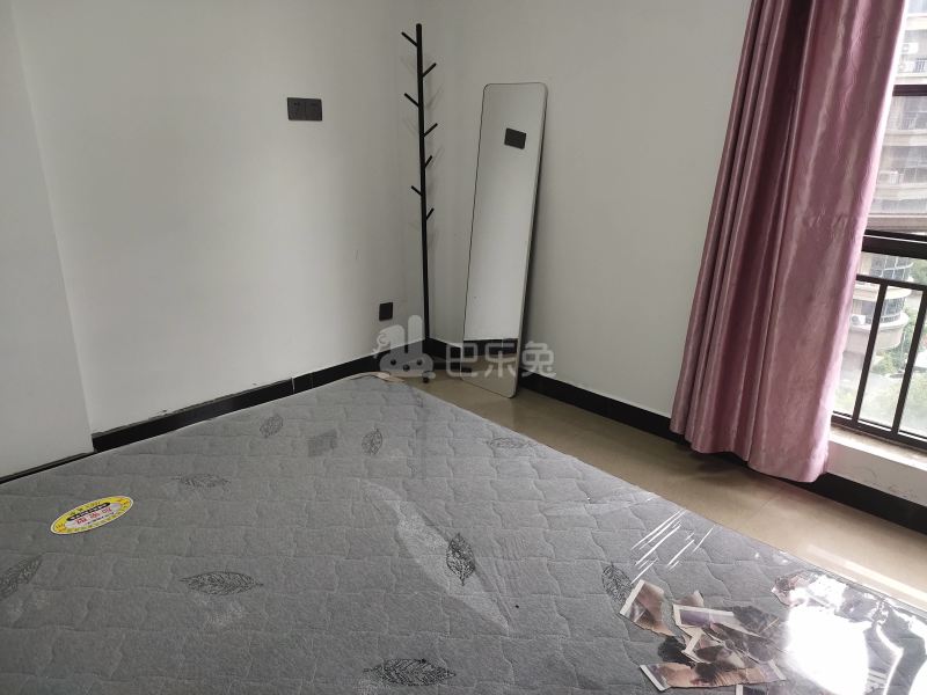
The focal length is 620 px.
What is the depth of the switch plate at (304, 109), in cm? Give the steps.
Endpoints: (286, 109), (322, 110)
Actual size ≈ 16.2 cm
Apparent size = √((322 − 286)² + (110 − 109)²) = 36 px
Distance = focal length × actual size / apparent size = 620 × 16.2 / 36 = 279.0 cm
